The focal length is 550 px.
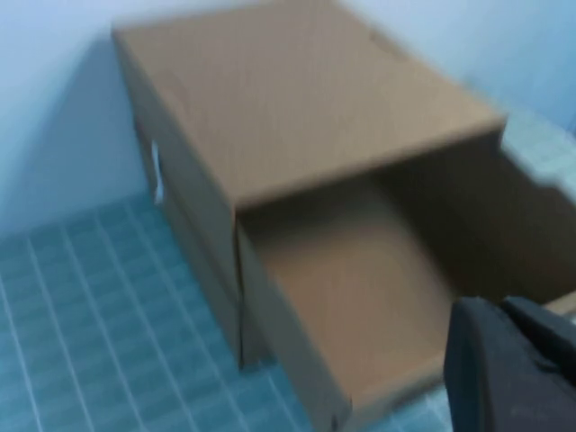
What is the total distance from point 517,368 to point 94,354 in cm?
59.4

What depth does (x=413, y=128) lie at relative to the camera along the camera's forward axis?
18.92 inches

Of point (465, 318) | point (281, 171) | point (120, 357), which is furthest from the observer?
point (120, 357)

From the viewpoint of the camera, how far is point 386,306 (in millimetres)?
553

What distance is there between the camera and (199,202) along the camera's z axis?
20.09 inches

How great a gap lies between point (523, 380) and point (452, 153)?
1.656ft

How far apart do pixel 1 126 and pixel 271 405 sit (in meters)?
0.42

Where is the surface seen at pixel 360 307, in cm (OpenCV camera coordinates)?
(7.0, 8.7, 55.2)

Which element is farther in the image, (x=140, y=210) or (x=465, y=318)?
(x=140, y=210)

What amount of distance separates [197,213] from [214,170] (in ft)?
0.33

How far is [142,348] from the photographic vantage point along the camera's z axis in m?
0.61

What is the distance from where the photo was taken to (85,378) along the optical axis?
0.59m

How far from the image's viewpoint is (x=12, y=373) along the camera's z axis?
1.953 feet

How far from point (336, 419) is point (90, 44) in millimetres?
459

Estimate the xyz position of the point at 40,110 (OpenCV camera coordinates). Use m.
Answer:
(-0.280, -0.125, 0.619)

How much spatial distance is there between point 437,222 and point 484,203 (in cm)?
8.1

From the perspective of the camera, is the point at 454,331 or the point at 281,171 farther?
the point at 281,171

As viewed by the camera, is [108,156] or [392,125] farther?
[108,156]

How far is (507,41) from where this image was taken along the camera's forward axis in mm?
896

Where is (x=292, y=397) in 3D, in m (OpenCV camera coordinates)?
(0.002, 0.182, 0.567)

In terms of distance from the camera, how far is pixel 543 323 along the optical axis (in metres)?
0.10

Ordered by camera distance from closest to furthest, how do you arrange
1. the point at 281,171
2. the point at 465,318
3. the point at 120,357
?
1. the point at 465,318
2. the point at 281,171
3. the point at 120,357

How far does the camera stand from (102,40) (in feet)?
1.96
